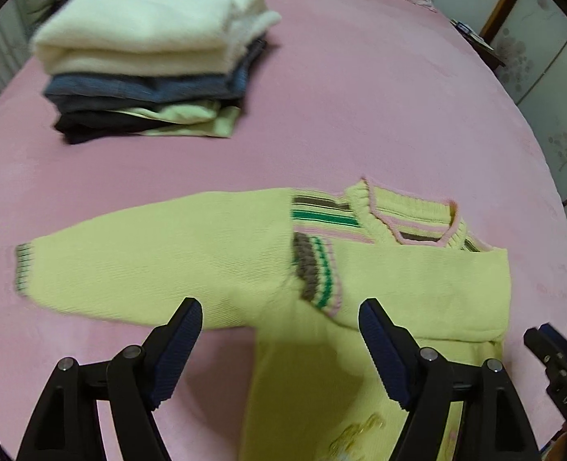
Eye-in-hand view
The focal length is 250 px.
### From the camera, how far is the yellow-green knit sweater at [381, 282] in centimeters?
Roughly 21.6 cm

